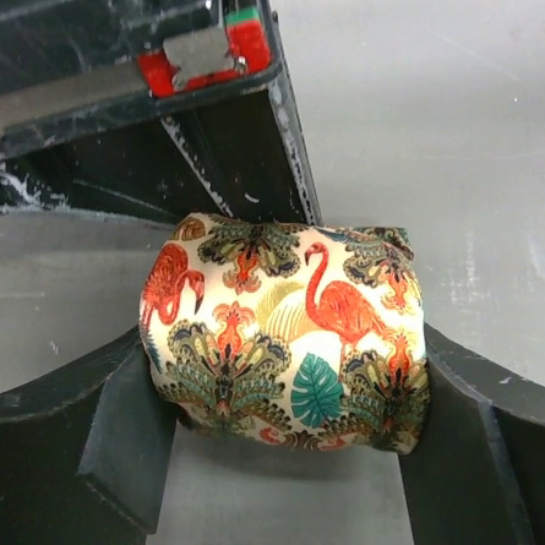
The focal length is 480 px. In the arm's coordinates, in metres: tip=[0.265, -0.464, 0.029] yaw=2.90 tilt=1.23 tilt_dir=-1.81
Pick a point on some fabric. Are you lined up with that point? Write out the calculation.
Fabric: at (282, 327)
Where the gripper would land if lowered straight down: (282, 313)
Error right in the picture ~ 0.001 m
Error up in the picture ~ -0.014 m
Picture right, in the arm's axes = (cos(yaw), sin(yaw)) = (cos(2.90), sin(2.90)) = (-0.971, 0.239)
Picture up, in the arm's axes = (-sin(yaw), cos(yaw)) = (-0.239, -0.971)
Move = error right * picture right + error up * picture up = 0.001 * (-0.971, 0.239) + (-0.014) * (-0.239, -0.971) = (0.002, 0.014) m
Target = tip + move = (0.265, -0.464) + (0.002, 0.014) = (0.267, -0.450) m
Length of the move = sqrt(0.002**2 + 0.014**2) = 0.014 m
Lined up (within 0.02 m)? 0.014 < 0.02, so yes
